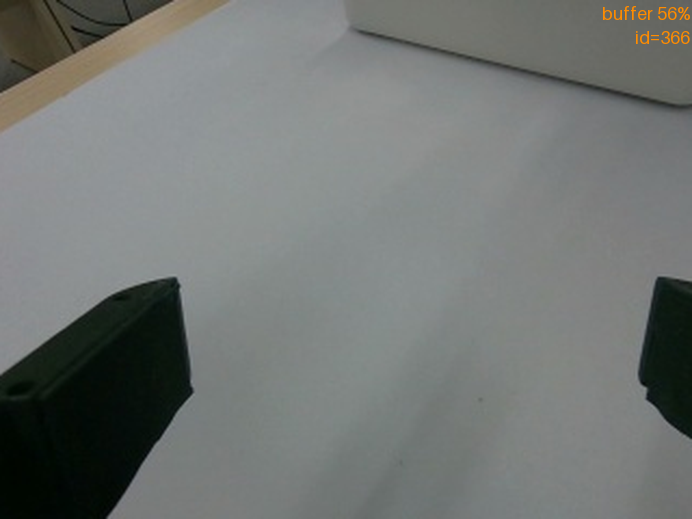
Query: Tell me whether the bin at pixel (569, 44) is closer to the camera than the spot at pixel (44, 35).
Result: yes
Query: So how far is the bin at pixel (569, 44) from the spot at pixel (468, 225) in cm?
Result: 14.8 centimeters
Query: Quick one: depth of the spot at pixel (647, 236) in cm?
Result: 22.7 centimeters
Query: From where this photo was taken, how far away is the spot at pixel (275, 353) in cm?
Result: 20.9 centimeters
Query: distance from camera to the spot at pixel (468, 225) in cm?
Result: 24.3 centimeters
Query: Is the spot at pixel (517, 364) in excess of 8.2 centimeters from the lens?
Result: yes
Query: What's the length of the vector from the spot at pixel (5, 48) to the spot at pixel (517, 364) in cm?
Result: 226.3 centimeters
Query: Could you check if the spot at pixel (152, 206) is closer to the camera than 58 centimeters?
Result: yes
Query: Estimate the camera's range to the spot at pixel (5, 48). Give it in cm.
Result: 182.2 centimeters
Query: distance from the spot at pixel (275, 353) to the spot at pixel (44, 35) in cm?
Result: 182.9 centimeters
